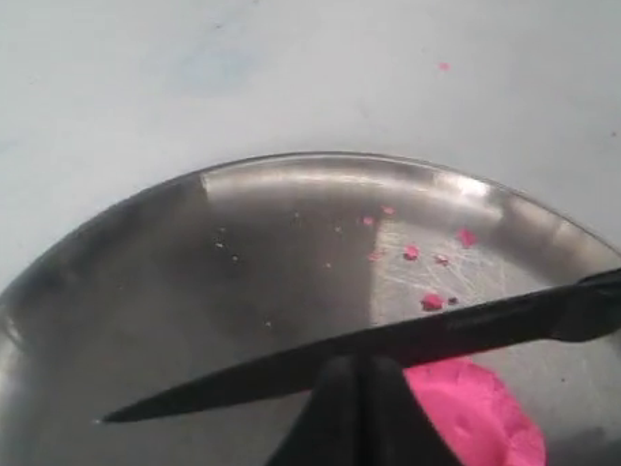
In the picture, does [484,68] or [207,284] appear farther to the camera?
[484,68]

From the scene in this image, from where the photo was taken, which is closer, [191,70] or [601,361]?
[601,361]

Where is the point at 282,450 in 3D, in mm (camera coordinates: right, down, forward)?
(-3, 27, 86)

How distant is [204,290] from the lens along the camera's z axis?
0.875 feet

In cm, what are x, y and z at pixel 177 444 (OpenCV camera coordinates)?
(-4.3, 6.8, 22.1)

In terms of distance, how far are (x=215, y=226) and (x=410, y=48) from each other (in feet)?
0.650

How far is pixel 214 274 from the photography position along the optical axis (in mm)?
272

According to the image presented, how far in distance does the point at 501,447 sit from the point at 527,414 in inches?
1.37

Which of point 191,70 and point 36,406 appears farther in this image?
point 191,70

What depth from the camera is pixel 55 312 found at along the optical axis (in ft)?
0.801

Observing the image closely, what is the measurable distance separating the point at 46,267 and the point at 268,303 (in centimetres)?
8.1

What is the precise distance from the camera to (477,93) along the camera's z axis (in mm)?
383

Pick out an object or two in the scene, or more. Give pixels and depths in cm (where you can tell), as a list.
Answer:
- blade (465, 330)
- dough (499, 429): 20.6 cm

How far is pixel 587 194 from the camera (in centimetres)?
32.2

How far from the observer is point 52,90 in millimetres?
358

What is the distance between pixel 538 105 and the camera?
1.238 feet

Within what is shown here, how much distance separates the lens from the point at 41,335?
238mm

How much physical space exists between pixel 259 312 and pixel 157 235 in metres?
0.054
